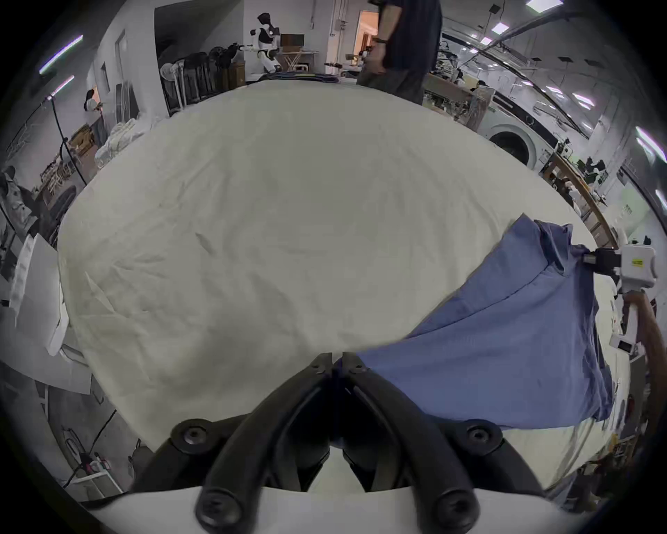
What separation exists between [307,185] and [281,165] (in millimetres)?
53

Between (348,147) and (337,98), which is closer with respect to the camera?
(348,147)

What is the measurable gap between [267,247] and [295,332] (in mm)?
78

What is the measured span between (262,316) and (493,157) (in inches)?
28.89

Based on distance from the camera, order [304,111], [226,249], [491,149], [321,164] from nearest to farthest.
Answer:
[226,249], [321,164], [304,111], [491,149]

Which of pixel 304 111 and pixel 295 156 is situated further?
pixel 304 111

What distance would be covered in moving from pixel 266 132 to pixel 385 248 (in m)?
0.271

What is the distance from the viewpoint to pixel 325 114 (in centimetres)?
33.0

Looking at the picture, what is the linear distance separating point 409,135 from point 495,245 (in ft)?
0.936

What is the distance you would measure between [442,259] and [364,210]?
0.098 metres

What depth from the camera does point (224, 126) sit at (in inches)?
10.81

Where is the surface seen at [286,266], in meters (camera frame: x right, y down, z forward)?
(-0.040, -0.001, 0.161)

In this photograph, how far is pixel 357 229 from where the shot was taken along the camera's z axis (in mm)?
189

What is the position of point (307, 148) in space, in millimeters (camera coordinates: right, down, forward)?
(-37, -169, 248)

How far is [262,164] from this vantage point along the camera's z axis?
22.1cm

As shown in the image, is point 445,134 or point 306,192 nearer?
point 306,192

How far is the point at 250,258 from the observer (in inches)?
6.34

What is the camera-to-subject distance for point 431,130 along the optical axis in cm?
40.4

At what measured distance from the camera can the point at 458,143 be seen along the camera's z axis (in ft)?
1.313

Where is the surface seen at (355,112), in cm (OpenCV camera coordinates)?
(5.0, -35.5, 36.2)

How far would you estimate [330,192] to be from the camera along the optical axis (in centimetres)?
20.8

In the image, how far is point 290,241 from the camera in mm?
173

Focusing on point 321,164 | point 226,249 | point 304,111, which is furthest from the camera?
point 304,111
